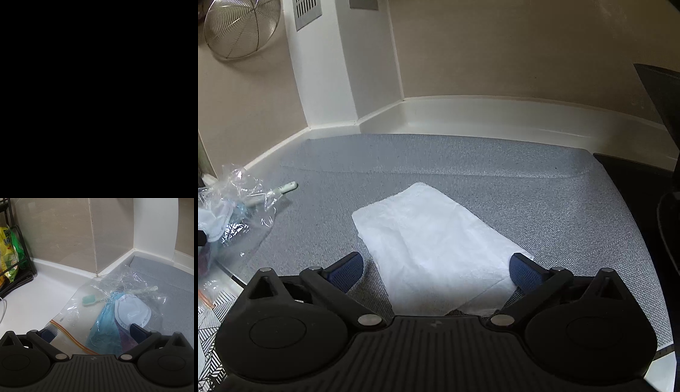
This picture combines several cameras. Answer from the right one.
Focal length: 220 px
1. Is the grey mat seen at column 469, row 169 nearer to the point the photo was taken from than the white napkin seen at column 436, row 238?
Nope.
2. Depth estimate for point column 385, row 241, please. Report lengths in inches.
7.4 in or so.
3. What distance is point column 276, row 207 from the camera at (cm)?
Somewhere near 25.3 cm.
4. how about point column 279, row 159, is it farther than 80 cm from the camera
Nope.
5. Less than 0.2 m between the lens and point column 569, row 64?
Nope.
